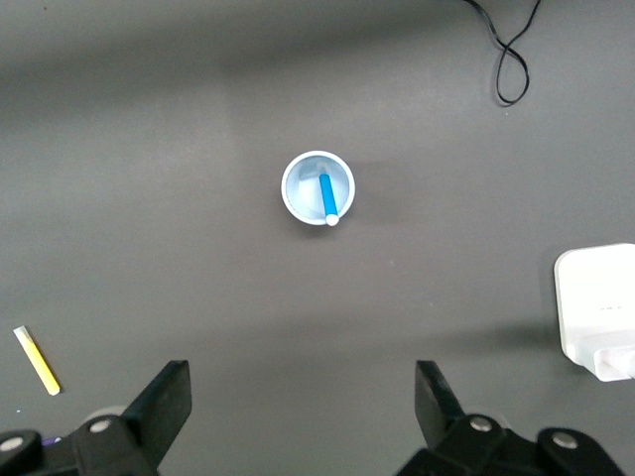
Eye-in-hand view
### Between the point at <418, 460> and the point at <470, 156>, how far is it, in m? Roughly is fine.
0.52

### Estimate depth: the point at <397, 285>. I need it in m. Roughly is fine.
0.58

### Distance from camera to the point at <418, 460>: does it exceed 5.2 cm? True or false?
True.

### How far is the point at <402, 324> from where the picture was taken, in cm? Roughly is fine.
59

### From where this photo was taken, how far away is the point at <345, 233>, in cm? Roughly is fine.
58

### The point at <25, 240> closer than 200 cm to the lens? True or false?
True.

